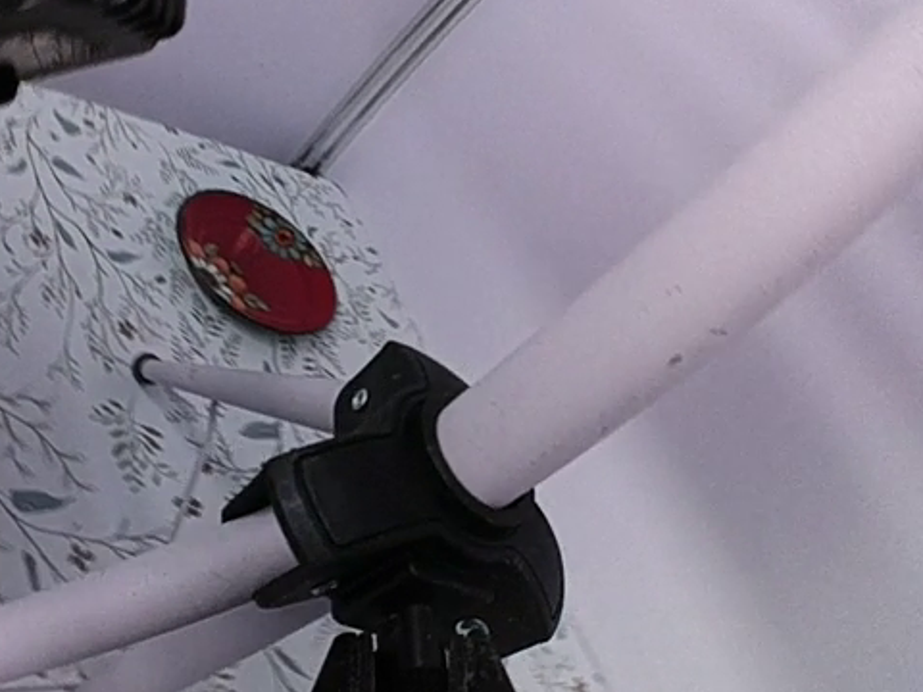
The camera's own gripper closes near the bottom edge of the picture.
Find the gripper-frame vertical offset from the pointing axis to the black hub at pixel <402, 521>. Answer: Up 0.022 metres.
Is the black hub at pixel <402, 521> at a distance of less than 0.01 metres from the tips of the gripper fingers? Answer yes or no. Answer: No.
